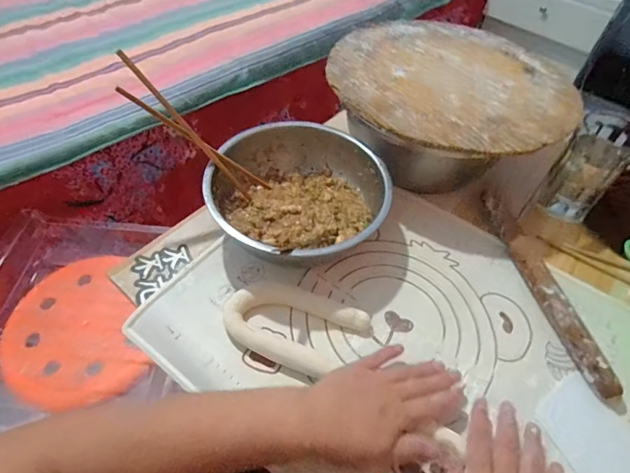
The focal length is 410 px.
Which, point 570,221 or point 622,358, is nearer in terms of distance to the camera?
point 622,358

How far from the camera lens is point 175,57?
91.1 centimetres

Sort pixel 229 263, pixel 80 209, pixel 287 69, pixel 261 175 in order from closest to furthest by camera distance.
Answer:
pixel 229 263 < pixel 261 175 < pixel 80 209 < pixel 287 69

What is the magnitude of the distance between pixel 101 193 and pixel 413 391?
2.337 feet

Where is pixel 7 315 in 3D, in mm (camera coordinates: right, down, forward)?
(-527, 134, 694)

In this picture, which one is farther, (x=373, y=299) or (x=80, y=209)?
(x=80, y=209)

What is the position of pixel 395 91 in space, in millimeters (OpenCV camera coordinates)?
(112, -203, 556)

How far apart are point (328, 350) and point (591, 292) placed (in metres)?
0.34

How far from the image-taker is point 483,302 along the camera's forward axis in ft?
1.67

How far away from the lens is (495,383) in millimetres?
448

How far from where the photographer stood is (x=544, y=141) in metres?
0.51

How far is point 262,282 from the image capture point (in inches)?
19.71

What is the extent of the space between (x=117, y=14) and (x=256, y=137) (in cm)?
72.0

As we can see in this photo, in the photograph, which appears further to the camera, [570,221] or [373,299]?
[570,221]

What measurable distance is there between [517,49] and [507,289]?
0.42m

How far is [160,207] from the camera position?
3.094ft

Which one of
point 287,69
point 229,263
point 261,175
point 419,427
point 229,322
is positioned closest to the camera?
point 419,427

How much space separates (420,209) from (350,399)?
0.32 m

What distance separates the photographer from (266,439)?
0.33 metres

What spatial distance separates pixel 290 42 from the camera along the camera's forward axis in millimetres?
978

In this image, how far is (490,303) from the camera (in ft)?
1.66

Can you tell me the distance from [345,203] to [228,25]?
0.72 meters

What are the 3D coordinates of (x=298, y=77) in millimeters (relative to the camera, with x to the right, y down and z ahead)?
(-45, -427, 1063)
